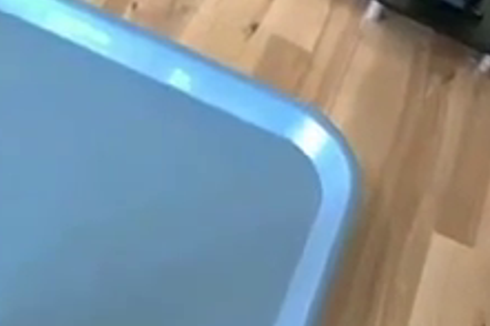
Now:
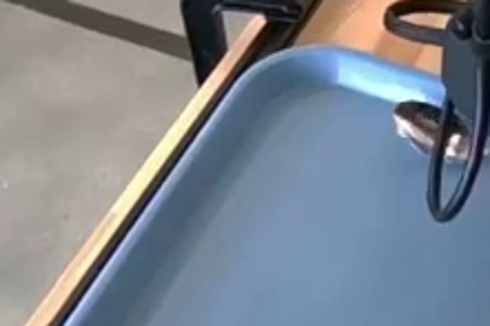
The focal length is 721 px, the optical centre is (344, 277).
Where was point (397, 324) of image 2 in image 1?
[5, 261]
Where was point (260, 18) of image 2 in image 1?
out of view
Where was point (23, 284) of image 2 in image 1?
out of view
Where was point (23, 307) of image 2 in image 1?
out of view
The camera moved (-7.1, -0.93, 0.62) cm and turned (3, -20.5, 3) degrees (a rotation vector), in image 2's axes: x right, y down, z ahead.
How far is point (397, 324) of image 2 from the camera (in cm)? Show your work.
Same point in image 1: (5, 261)
Lens distortion: small
Corrected for the turn = (5, 261) rotated by (-3, 20.5, -3) degrees = (285, 309)
Shift in x = 285 - 397 = -112 px
Pixels from centre = 285 - 344 = -59 px
Depth = (focal length * move right - pixels from centre * move ahead) / shift = (721 * (-7.1) - (-59) * 0.62) / (-112) = (-5119.1 - (-36.58)) / (-112) = -5082.52 / (-112) = 45.4 cm
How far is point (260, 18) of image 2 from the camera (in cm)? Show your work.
Same point in image 1: out of view, so can't triangulate
Depth by eye: about 56.1 cm
